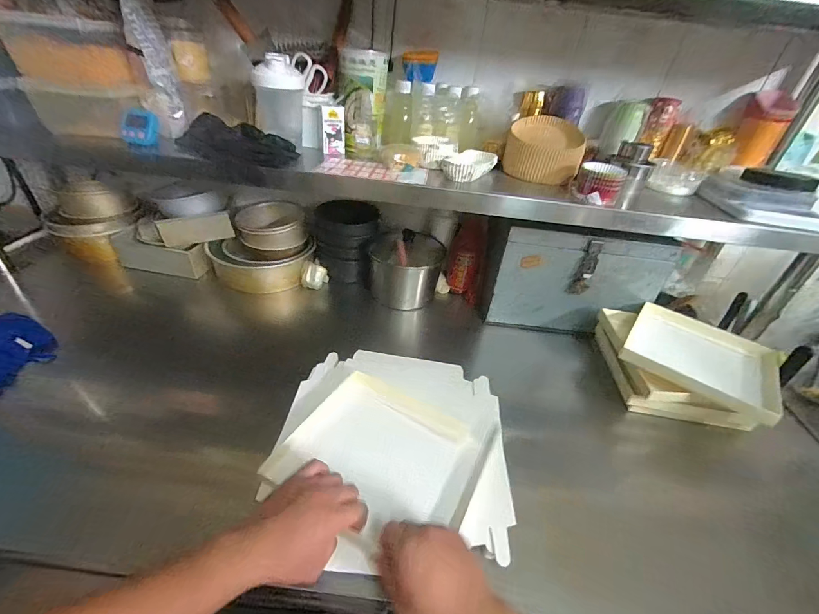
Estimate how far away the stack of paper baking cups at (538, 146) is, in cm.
73.3
